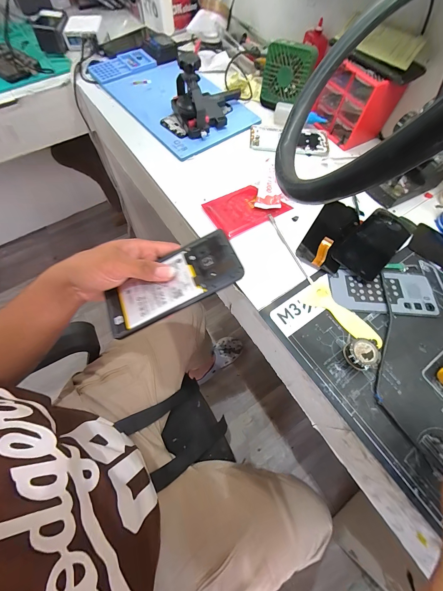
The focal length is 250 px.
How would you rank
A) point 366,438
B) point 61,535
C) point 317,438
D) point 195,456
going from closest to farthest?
point 61,535 → point 366,438 → point 195,456 → point 317,438

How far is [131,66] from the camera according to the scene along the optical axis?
0.60 metres

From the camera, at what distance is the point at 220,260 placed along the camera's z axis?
0.29m

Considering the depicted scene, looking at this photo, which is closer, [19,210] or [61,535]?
[61,535]

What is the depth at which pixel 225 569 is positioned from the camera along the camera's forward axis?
372 millimetres

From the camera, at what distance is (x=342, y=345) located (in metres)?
0.35

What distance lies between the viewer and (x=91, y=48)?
61.4cm

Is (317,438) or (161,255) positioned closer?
(161,255)

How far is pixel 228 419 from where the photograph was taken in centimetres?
101.0

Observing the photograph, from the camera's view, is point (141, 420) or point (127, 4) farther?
point (127, 4)

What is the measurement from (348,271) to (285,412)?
825 mm

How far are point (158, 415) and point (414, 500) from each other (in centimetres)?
41.0

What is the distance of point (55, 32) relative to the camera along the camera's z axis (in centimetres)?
57.0

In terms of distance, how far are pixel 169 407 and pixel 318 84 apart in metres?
0.57

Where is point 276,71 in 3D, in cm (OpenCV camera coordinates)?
(11.4, -46.3, 51.8)

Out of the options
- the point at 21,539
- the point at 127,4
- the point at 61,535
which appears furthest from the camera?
the point at 127,4

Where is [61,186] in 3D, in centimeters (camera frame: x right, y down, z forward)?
(-71.8, -48.7, 112.2)

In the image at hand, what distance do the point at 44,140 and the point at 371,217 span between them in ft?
2.52

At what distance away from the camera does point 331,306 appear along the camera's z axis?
374mm

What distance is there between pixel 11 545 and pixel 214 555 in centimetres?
34.3

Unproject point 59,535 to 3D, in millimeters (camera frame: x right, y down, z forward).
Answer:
(-125, 184, 192)

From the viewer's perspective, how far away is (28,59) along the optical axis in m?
0.55

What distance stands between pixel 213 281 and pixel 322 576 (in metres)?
1.13
